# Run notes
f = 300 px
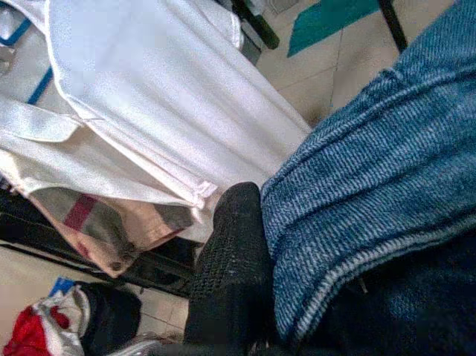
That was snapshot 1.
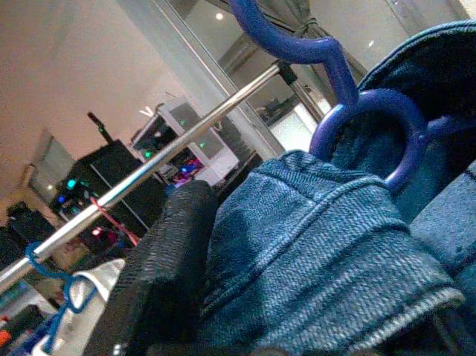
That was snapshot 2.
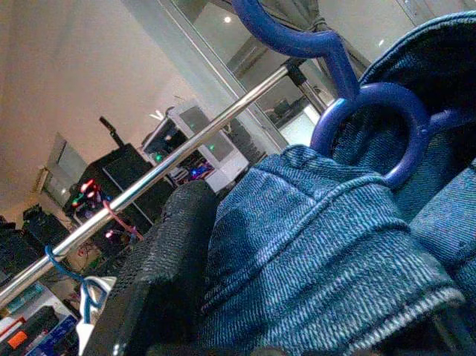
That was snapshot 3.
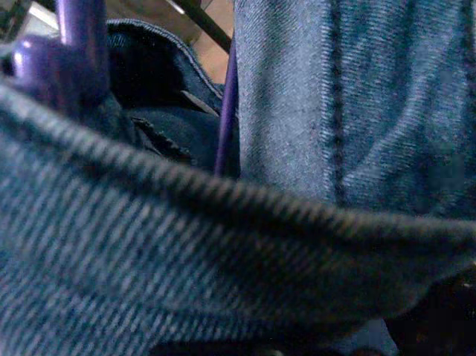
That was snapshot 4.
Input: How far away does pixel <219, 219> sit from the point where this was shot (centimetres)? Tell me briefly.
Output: From the lens, pixel <219, 219> is about 7.4 cm away.
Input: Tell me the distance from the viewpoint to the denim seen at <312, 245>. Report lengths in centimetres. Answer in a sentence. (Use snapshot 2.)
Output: The denim seen at <312, 245> is at a depth of 6.7 cm.
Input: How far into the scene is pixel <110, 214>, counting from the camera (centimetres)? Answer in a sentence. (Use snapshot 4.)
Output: The estimated depth of pixel <110, 214> from the camera is 7.0 cm.
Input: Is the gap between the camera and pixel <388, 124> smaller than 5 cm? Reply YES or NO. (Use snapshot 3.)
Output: NO.
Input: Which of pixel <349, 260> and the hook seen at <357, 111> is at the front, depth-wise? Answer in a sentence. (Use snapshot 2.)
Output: From the camera's viewpoint, the closer of pixel <349, 260> and the hook seen at <357, 111> is pixel <349, 260>.
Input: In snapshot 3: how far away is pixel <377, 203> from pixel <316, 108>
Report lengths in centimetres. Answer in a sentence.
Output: The segment joining pixel <316, 108> and pixel <377, 203> has a length of 77.6 cm.
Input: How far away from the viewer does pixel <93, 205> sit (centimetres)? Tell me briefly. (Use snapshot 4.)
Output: The image puts pixel <93, 205> at a depth of 6.8 cm.
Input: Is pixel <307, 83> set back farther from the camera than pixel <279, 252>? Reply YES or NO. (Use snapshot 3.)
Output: YES.
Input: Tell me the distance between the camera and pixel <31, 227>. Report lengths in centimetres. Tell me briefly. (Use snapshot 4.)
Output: The distance between the lens and pixel <31, 227> is 6.8 cm.
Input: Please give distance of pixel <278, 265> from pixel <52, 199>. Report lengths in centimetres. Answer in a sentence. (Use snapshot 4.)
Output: The vector from pixel <278, 265> to pixel <52, 199> has a length of 5.6 cm.
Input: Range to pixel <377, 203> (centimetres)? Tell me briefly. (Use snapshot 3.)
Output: Looking through the camera, pixel <377, 203> is about 6.3 cm away.
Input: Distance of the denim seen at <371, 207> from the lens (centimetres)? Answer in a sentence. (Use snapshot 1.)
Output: The distance from the camera to the denim seen at <371, 207> is 6.3 cm.
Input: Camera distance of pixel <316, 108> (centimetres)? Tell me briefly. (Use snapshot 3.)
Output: The depth at pixel <316, 108> is 79.6 cm.
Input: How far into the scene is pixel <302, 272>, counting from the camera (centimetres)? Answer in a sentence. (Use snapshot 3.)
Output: The estimated depth of pixel <302, 272> from the camera is 6.5 cm.
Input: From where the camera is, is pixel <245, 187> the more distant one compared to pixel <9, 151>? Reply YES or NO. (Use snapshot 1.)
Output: NO.
